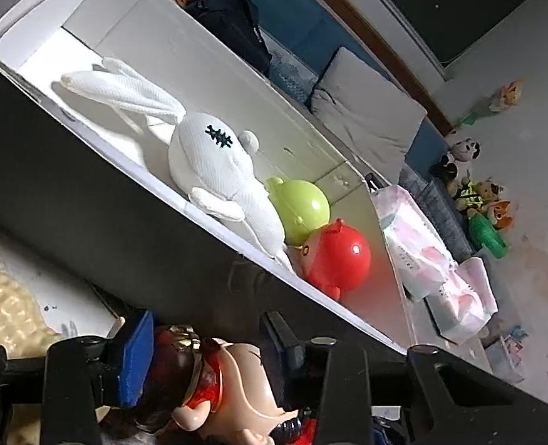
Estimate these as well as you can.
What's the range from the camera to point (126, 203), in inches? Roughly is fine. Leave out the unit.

7

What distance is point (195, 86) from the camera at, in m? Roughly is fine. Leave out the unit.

0.33

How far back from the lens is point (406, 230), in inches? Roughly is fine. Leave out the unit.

21

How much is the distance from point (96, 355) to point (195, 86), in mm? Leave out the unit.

270

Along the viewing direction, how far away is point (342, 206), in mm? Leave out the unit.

406

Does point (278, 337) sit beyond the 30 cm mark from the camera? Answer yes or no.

no

